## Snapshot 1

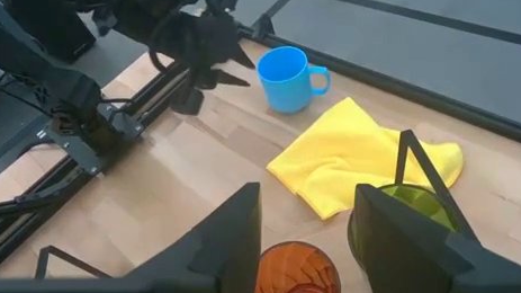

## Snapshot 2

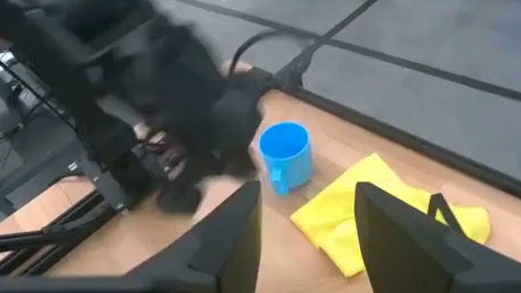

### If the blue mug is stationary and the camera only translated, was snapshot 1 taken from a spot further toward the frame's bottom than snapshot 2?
yes

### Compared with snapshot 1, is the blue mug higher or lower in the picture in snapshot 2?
lower

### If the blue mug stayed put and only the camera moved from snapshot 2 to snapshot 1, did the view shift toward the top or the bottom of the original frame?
the bottom

